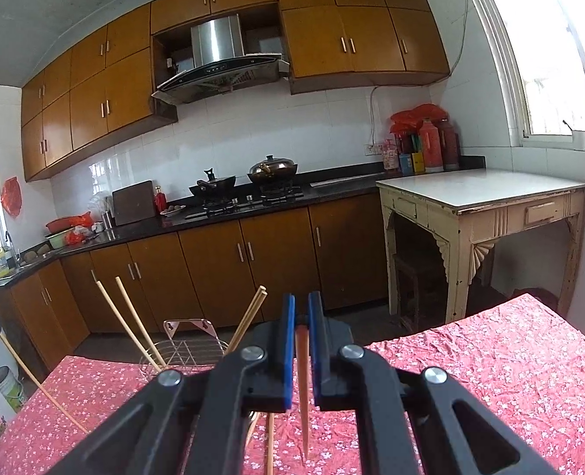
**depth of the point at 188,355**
1.45 m

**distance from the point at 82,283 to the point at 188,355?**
1.02 m

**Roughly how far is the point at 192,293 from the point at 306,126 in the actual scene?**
1.41 m

